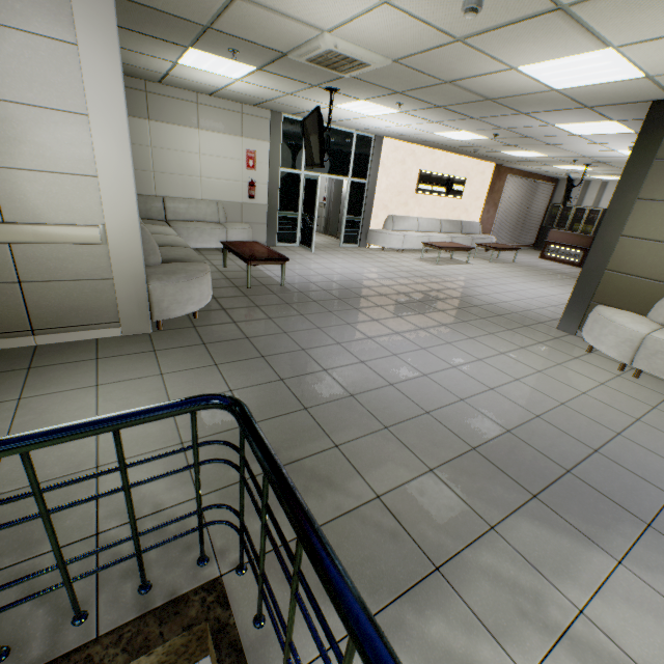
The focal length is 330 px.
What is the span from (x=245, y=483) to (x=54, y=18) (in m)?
3.75

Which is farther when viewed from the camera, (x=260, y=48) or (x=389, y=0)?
(x=260, y=48)

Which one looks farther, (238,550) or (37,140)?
(37,140)

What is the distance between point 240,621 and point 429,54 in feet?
17.3

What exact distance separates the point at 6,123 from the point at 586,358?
6.80m

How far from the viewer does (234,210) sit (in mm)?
8641

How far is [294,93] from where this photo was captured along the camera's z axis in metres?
6.30

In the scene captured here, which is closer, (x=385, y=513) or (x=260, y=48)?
(x=385, y=513)

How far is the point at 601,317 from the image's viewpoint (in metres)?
4.61

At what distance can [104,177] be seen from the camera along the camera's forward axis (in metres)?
3.09

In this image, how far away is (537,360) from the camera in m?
4.40

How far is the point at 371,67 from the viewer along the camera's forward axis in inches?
169

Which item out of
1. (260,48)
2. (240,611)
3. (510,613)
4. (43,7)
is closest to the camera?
(240,611)

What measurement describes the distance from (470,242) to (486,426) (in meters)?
11.4

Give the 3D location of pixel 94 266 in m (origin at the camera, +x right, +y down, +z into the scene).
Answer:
(-2.39, -0.66, 3.35)

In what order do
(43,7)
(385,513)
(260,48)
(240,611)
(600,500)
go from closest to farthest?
(240,611), (385,513), (600,500), (43,7), (260,48)

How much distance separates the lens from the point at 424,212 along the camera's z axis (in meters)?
12.1

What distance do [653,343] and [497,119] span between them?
4.84 metres

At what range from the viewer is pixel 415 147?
10.8 meters

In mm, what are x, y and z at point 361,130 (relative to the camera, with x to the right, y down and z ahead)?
(828, -5651, 9297)

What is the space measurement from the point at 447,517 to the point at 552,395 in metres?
2.31

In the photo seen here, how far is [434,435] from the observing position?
9.09 feet

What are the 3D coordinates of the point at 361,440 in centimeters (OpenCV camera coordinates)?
(23, 85, 261)
